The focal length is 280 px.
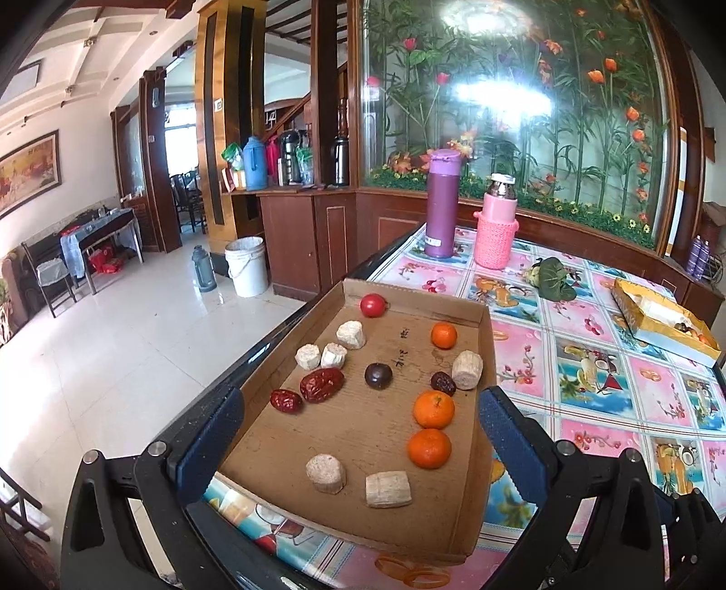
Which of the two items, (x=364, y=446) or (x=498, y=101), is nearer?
(x=364, y=446)

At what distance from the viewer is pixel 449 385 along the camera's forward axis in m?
0.25

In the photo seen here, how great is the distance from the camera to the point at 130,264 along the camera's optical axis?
2677mm

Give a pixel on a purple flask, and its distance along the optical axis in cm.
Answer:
[441, 204], 50.7 cm

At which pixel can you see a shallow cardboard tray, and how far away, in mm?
[472, 459], 191 mm

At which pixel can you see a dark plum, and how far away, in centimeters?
[378, 376], 26.0 centimeters

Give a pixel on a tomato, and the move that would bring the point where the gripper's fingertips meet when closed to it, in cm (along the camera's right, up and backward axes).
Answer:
(373,305), offset (1.6, 3.5, -23.4)

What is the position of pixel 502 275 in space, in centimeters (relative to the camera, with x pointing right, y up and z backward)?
(27.5, 6.0, -49.7)

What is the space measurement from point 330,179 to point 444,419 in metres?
1.64

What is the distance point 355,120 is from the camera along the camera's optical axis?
126.8 cm

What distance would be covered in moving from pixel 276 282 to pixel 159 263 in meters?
1.95

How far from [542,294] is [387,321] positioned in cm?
29.6

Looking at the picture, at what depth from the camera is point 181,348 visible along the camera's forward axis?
1.43 meters

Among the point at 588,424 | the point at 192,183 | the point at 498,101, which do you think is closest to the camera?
the point at 588,424

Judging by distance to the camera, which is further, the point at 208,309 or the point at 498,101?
the point at 208,309

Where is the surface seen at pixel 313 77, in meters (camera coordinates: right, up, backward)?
(-0.281, 1.318, -1.195)

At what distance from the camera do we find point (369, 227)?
5.094ft

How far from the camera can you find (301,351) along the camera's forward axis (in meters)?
0.29

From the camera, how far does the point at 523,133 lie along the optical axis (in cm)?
100.9

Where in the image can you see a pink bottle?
(497,227)

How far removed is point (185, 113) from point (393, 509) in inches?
233.11

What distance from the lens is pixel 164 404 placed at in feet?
3.51
